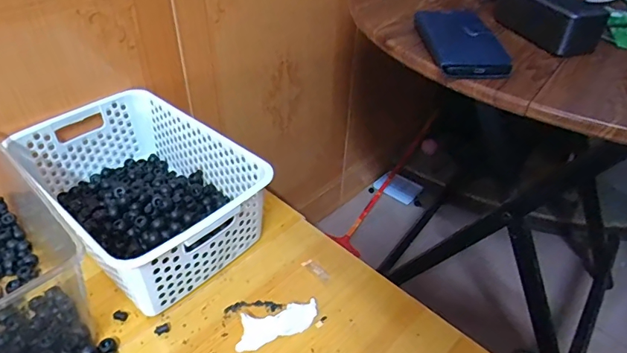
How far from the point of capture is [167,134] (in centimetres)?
65.1

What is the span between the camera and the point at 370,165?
1.494 meters

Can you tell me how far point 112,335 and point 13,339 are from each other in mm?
96

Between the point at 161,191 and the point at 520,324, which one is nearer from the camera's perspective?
the point at 161,191

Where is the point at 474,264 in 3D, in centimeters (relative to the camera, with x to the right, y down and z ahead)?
(44.6, 24.4, 123.9)

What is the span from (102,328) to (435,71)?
462 millimetres

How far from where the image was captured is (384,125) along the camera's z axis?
143.0 cm

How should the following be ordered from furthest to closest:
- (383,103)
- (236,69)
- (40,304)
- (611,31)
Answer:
(383,103)
(236,69)
(611,31)
(40,304)

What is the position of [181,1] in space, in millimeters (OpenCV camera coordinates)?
(-197, -262, 652)

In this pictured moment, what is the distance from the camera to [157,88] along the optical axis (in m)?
0.689

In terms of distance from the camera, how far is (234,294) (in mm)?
523

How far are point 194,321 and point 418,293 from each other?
833 mm

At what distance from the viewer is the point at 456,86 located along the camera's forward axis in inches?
19.12

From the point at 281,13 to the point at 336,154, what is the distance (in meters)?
0.480

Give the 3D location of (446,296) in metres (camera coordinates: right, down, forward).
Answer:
(0.353, 0.319, 1.188)

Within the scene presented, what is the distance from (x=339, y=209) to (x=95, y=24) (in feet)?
3.125

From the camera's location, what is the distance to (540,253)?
131.0cm

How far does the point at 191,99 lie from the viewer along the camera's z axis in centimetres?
74.5

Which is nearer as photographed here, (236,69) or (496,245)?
(236,69)

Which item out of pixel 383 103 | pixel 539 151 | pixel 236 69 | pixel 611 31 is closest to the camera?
pixel 611 31

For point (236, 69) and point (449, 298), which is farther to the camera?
point (449, 298)

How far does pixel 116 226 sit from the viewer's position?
1.747ft

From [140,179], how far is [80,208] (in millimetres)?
90
